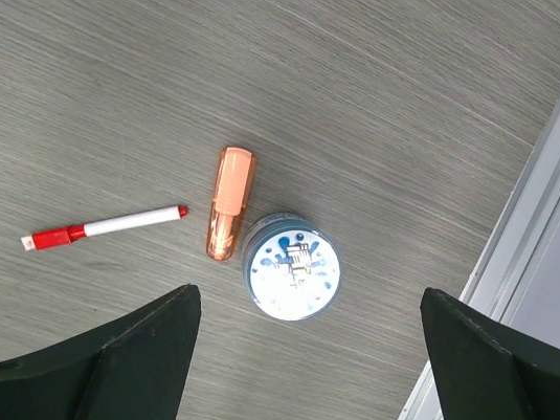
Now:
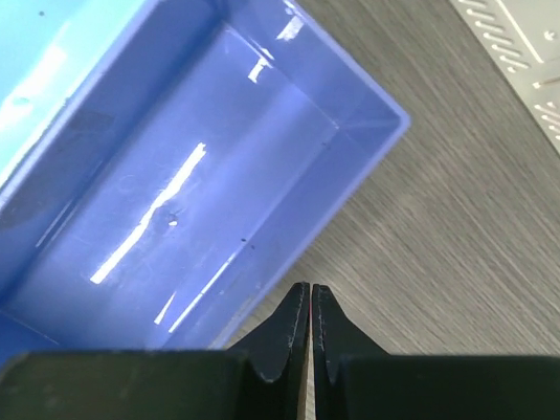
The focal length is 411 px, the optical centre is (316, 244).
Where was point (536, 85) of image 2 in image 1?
out of view
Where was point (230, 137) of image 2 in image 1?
out of view
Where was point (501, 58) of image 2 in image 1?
out of view
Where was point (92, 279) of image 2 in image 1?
out of view
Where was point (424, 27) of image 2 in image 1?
out of view
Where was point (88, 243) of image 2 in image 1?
out of view
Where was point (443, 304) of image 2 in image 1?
out of view
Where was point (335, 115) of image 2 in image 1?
out of view
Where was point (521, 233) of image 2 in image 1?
out of view
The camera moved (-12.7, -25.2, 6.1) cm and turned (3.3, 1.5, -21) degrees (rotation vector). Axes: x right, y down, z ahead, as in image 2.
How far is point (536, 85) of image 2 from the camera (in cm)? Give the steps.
Same point in image 1: out of view, so can't triangulate
Depth by eye ≈ 18.4 cm
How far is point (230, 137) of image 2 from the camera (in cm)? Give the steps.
Same point in image 1: out of view, so can't triangulate
Depth by eye ≈ 18.1 cm
